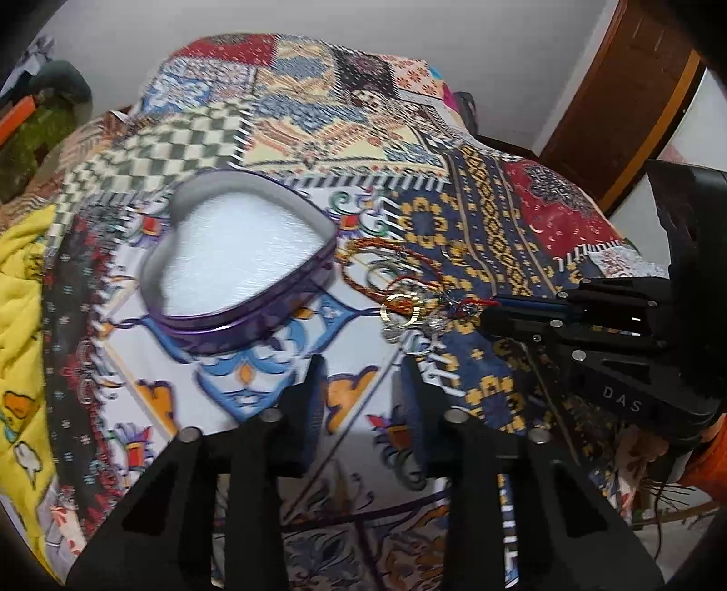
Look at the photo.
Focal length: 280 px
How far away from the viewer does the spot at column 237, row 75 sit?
0.388 m

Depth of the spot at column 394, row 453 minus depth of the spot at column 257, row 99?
-0.118 m

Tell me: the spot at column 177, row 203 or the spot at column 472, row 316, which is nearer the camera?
the spot at column 177, row 203

